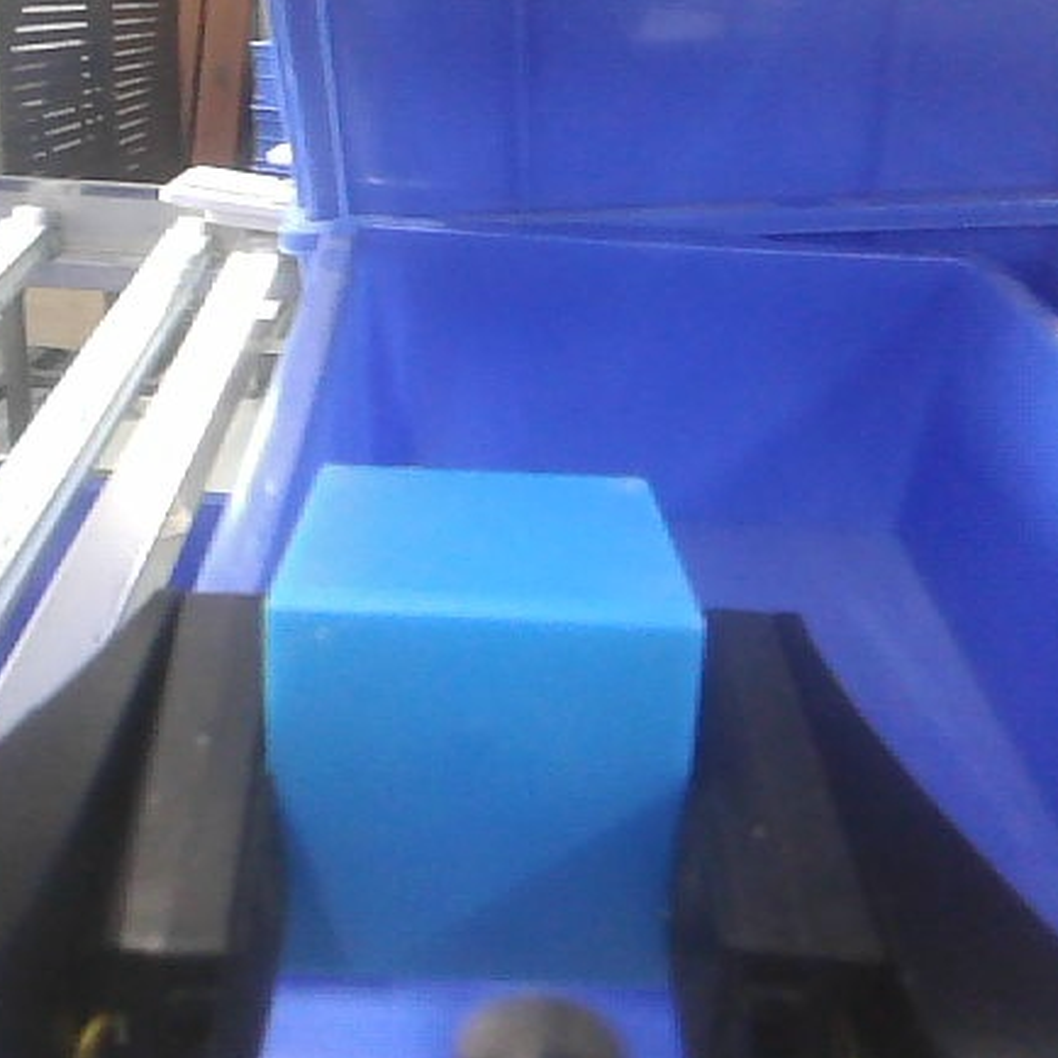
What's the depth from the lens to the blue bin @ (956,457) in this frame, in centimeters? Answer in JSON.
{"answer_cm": 60.8}

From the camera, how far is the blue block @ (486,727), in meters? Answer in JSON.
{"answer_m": 0.098}

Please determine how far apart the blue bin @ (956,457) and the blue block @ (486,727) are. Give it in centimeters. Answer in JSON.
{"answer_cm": 57.0}

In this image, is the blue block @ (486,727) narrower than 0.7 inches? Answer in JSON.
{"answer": false}

